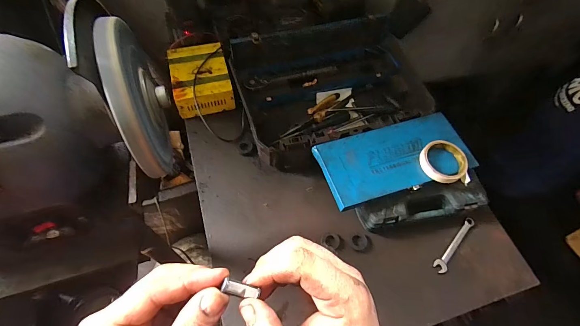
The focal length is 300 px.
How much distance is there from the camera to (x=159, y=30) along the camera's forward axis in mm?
1098

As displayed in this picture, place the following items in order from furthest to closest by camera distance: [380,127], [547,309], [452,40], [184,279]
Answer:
[547,309], [452,40], [380,127], [184,279]

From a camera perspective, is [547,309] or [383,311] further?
[547,309]

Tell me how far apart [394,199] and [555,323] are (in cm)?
132.9

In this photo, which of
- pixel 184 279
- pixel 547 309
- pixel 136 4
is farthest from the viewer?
pixel 547 309

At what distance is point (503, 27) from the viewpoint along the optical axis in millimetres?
1116

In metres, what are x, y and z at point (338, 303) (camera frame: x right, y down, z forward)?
(0.030, 0.087, 0.186)

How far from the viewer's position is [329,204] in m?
0.660

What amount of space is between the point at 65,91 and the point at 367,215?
1.713 feet

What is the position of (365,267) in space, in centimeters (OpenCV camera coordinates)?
(15.8, 22.0, 63.5)

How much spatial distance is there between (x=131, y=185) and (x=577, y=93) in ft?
4.584

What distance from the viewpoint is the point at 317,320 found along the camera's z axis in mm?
193

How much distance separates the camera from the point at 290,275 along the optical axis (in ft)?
0.622

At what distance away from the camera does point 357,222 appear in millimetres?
649

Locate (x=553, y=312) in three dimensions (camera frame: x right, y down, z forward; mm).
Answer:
(1160, 659, 1326)

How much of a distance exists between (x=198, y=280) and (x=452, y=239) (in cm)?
61.2

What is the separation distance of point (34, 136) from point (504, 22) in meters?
1.384

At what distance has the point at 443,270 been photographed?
609mm

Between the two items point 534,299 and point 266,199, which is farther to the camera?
point 534,299

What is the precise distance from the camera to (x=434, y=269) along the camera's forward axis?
614mm

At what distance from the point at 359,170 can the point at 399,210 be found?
0.375 ft

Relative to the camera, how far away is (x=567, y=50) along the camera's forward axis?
1358 mm

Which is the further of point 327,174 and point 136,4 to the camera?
point 136,4
